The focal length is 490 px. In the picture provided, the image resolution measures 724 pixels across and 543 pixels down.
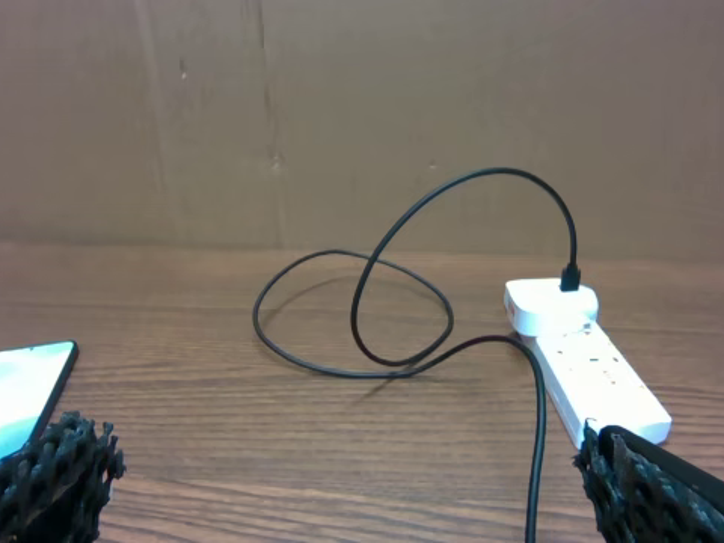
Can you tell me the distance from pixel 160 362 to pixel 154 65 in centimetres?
35.7

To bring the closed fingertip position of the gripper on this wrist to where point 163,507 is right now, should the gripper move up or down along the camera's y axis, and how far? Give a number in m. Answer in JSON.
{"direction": "down", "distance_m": 0.109}

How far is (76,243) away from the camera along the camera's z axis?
676 millimetres

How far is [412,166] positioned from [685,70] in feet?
0.99

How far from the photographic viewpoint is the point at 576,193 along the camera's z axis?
585mm

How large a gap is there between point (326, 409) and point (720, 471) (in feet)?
0.86

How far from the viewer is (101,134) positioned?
0.61m

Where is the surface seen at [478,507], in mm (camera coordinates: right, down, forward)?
(69, 140, 291)

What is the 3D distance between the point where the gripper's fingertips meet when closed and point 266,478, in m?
0.25

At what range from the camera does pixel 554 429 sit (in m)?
0.35

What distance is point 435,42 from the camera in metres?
0.53

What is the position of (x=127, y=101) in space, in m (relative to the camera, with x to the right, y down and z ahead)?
(-0.286, -0.207, 0.590)

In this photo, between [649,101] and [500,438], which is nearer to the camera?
[500,438]

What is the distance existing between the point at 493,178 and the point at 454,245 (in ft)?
0.32

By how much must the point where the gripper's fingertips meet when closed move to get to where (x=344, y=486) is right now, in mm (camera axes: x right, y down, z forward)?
(-10, 100, 211)

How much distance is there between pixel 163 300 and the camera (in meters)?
0.53

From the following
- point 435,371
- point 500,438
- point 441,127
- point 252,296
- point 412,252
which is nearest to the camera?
point 500,438

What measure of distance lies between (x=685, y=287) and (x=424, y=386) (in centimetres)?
34.5

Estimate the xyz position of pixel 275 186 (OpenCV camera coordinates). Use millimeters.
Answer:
(-109, -108, 616)

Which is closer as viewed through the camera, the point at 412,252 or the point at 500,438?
the point at 500,438

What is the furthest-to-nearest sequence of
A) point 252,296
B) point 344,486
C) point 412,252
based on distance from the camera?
point 412,252
point 252,296
point 344,486

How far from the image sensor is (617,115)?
54.2cm

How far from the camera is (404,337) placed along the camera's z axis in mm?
455

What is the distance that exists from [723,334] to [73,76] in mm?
757

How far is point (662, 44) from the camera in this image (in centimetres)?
50.6

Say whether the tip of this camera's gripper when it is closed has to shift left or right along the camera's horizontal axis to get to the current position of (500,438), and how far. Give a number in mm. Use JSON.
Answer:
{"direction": "right", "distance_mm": 97}

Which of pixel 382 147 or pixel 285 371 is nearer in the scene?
pixel 285 371
